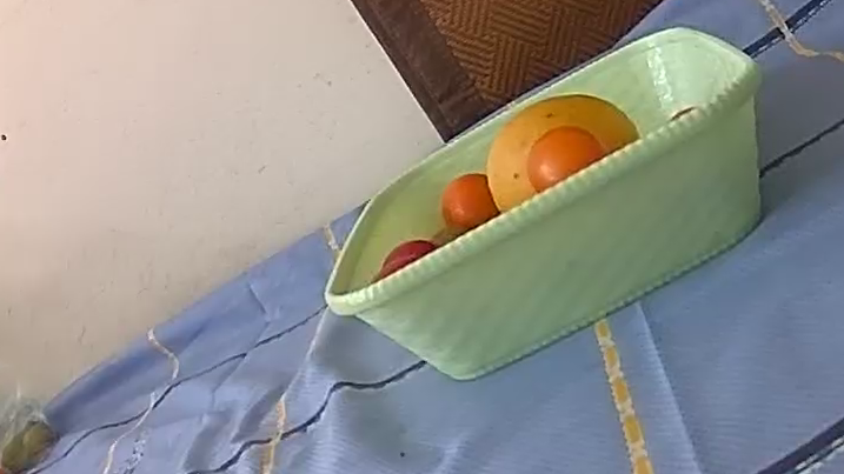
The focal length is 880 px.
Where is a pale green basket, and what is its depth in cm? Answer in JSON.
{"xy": [679, 193], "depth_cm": 27.9}
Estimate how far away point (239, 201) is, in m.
0.60
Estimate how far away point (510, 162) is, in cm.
33.4
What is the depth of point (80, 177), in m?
0.59
